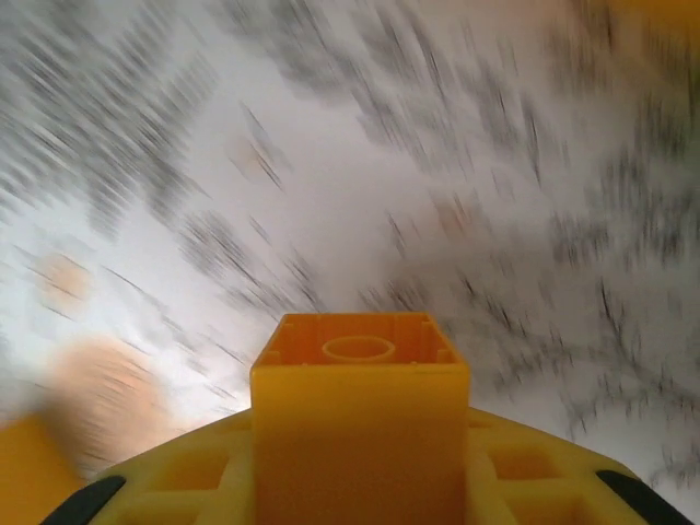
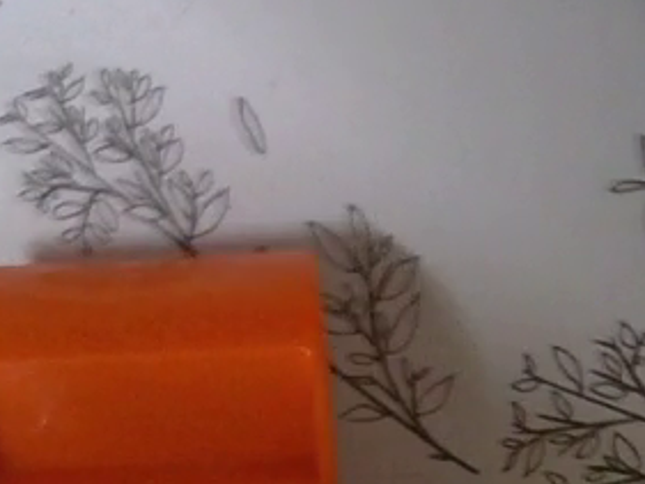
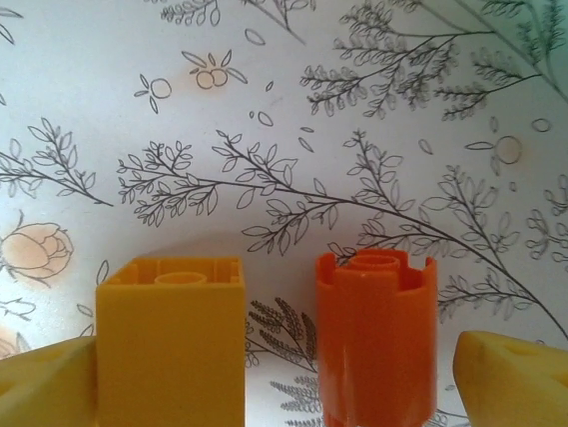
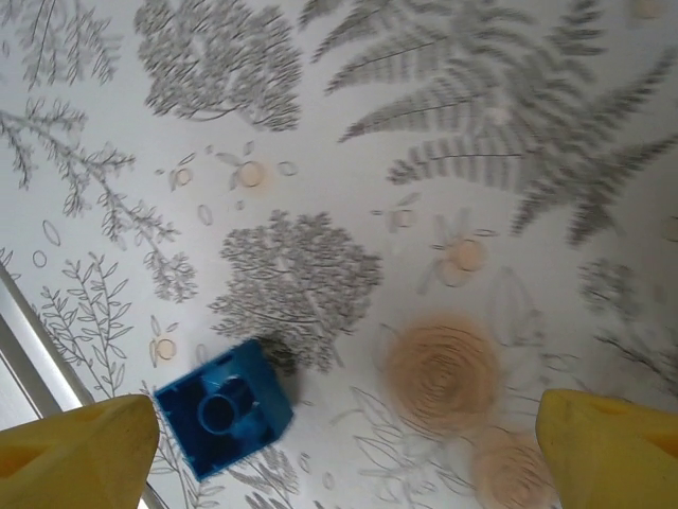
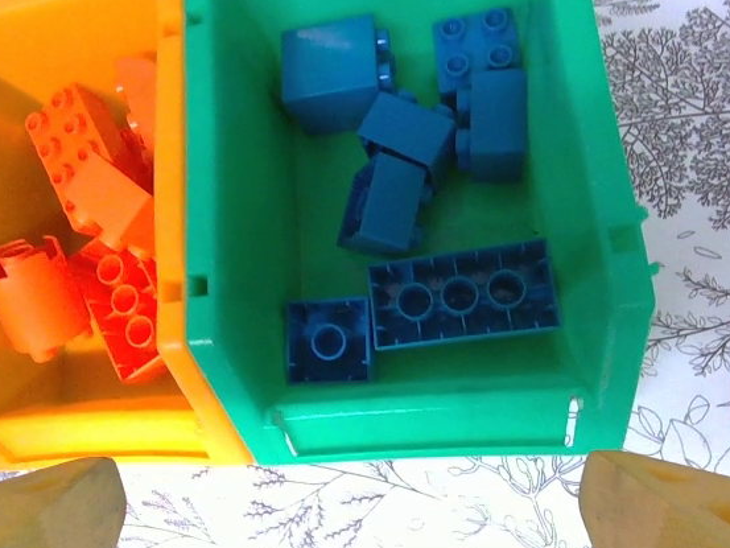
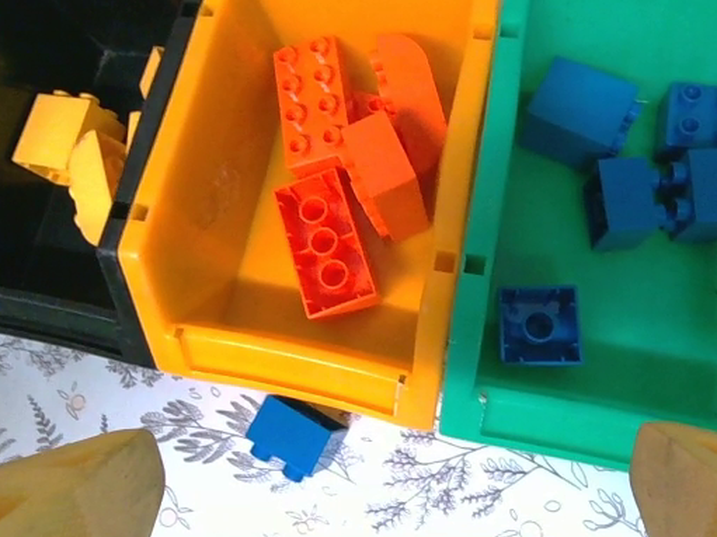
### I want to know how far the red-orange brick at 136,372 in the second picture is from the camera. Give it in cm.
7cm

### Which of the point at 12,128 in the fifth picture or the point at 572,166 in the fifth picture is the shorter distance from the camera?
the point at 572,166 in the fifth picture

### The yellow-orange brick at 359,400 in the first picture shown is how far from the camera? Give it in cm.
6cm

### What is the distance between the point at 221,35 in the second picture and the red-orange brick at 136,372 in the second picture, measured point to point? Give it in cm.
4cm

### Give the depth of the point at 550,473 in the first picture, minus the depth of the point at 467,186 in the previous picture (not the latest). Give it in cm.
-15cm

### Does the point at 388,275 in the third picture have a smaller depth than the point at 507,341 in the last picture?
yes

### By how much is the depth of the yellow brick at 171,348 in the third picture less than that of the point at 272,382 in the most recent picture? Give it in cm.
14cm

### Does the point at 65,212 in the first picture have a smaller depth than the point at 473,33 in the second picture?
no

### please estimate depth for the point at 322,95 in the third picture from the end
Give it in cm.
15cm

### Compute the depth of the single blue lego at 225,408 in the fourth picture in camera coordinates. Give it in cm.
13cm

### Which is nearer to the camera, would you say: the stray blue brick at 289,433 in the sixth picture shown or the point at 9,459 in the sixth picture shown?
the stray blue brick at 289,433 in the sixth picture shown

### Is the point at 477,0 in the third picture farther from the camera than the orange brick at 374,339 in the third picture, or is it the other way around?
the point at 477,0 in the third picture

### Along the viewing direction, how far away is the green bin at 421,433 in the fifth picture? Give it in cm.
16cm

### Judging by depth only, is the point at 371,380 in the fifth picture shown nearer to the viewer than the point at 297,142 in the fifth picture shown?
yes

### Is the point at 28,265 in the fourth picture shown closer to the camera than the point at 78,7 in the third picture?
no

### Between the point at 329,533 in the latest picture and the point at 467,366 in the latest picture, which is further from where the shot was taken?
the point at 329,533 in the latest picture

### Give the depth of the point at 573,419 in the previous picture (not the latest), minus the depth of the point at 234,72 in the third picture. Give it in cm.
4cm

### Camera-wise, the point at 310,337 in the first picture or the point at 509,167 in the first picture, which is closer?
the point at 310,337 in the first picture

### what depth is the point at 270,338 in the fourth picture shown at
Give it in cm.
15cm

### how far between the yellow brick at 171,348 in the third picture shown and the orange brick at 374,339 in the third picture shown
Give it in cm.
5cm

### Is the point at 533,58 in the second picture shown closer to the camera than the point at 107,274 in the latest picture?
yes

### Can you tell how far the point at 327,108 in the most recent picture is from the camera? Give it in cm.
25cm

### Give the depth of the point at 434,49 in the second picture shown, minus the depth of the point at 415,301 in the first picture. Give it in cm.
-4cm

